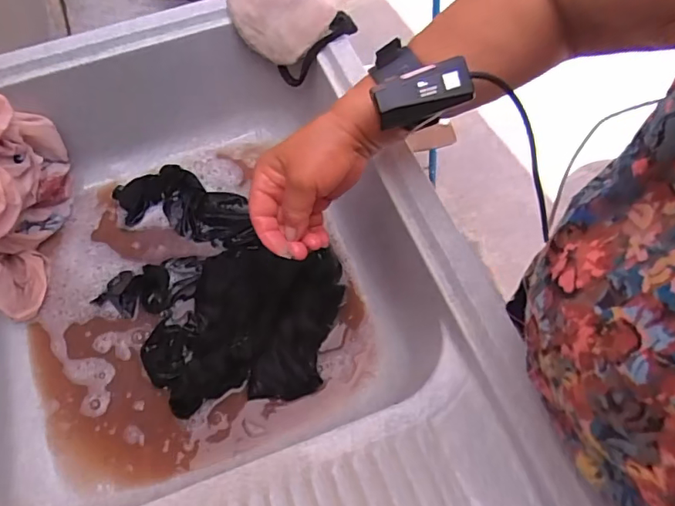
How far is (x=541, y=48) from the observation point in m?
0.388

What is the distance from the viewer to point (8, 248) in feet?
1.873

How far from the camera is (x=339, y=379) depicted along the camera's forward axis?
1.853 ft

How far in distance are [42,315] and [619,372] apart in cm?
59.2

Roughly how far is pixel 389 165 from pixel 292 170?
0.113m

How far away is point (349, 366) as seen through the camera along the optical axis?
571 mm

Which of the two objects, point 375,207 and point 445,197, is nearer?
point 375,207

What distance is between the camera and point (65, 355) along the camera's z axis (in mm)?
569

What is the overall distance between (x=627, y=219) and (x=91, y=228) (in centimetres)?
60.5

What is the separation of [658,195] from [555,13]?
0.187 m

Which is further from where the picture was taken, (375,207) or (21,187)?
(375,207)

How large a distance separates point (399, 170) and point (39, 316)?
1.498 ft

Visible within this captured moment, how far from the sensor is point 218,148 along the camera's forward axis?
0.695 metres

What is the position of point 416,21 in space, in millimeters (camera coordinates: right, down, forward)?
(234, -693, 1514)

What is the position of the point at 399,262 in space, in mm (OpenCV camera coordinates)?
(74, 11, 626)

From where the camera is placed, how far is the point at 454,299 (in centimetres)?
43.2

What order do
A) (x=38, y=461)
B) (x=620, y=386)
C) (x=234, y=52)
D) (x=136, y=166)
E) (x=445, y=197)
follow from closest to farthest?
1. (x=620, y=386)
2. (x=38, y=461)
3. (x=234, y=52)
4. (x=136, y=166)
5. (x=445, y=197)

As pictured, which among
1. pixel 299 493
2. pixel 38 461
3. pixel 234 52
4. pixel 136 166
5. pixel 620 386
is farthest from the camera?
pixel 136 166

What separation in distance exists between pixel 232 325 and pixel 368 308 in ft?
0.521

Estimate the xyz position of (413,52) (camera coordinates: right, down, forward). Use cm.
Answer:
(5.9, -16.0, 40.3)

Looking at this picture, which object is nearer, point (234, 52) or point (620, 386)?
point (620, 386)

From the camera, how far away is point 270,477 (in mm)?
414

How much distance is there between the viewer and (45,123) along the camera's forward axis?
55.6cm
